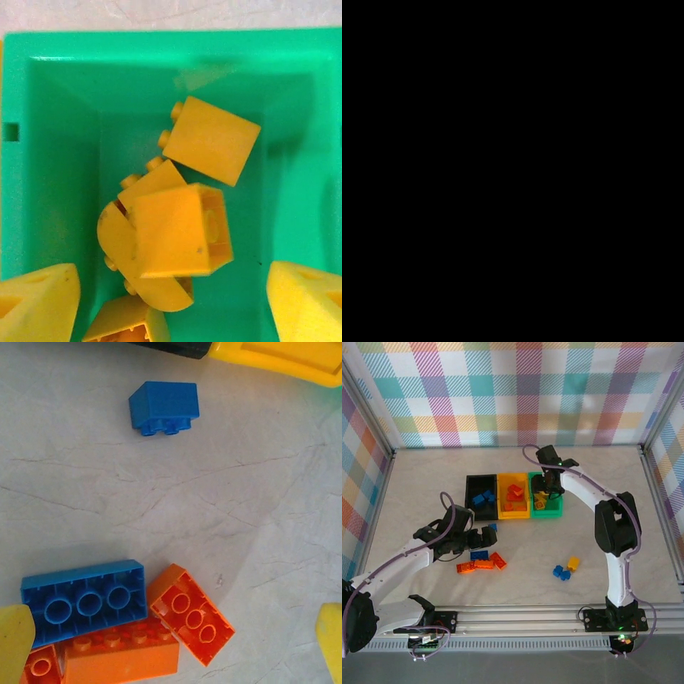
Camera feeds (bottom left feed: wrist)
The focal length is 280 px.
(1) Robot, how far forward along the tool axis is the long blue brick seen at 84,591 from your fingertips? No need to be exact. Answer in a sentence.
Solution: The long blue brick seen at 84,591 lies ahead of the gripper tips, along the gripper axis, by 2 inches.
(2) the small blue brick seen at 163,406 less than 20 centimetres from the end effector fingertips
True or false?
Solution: True.
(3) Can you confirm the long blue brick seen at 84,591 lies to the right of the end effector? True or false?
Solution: False.
